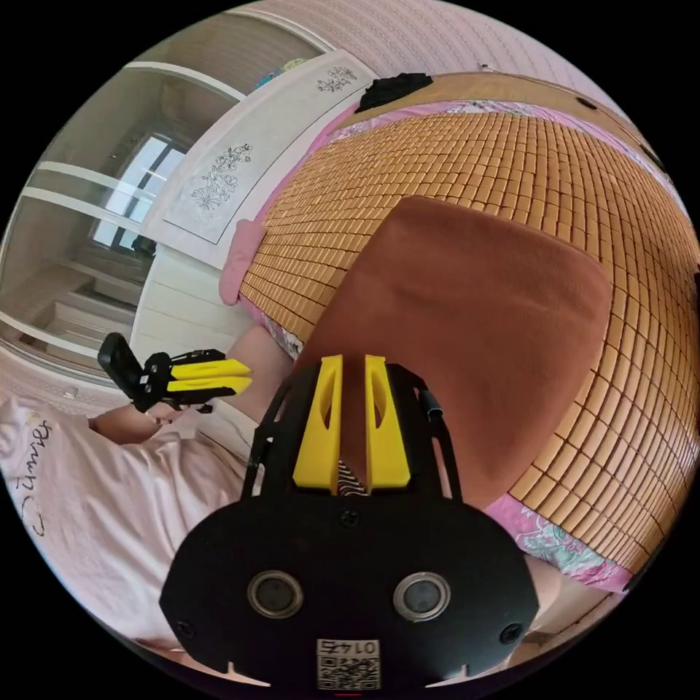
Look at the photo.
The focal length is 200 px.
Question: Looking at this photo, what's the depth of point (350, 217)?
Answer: It's about 37.7 centimeters away.

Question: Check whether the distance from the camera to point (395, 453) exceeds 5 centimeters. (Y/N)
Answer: Y.

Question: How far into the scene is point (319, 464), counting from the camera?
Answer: The camera is 6.3 centimeters from point (319, 464).

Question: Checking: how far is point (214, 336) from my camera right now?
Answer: About 116.9 centimeters.

